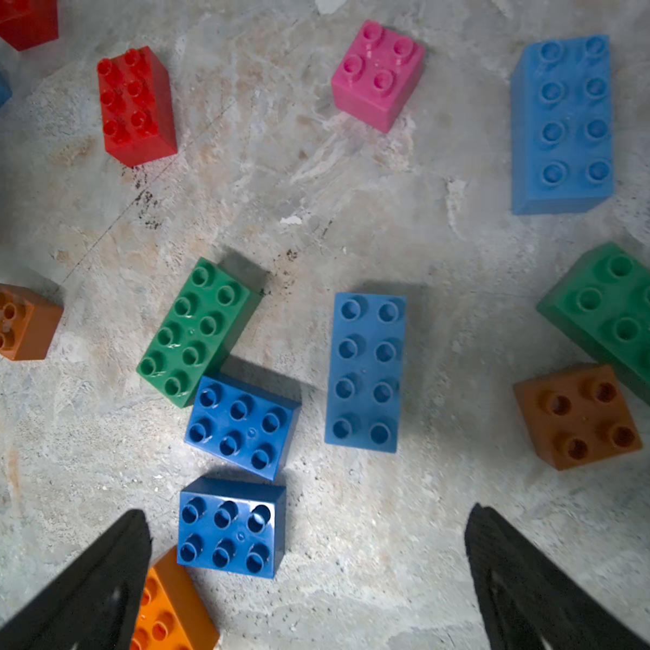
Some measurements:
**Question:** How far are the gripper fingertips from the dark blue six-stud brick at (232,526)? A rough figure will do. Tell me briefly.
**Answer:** Close to 89 mm.

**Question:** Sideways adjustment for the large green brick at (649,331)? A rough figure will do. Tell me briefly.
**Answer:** 137 mm right or so.

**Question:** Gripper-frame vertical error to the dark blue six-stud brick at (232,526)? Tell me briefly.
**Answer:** Shift 68 mm down.

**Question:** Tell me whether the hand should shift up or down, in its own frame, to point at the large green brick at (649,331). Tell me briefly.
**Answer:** You'd move up.

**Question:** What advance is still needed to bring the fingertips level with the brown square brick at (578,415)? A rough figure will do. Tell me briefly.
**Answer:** Roughly 54 mm.

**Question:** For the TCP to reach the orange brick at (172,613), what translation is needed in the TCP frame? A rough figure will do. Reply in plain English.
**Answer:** 60 mm left, 105 mm down and 34 mm forward to reach the orange brick at (172,613).

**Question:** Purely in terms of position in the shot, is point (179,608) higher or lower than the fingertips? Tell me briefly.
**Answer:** In the shot, point (179,608) appears lower than the fingertips.

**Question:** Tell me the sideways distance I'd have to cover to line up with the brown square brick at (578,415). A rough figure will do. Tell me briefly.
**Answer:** 112 mm right or so.

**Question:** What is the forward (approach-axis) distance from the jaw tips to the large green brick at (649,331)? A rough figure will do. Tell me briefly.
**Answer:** Roughly 65 mm.

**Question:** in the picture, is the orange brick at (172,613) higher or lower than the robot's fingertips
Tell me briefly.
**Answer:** In the picture, the orange brick at (172,613) appears lower than the robot's fingertips.

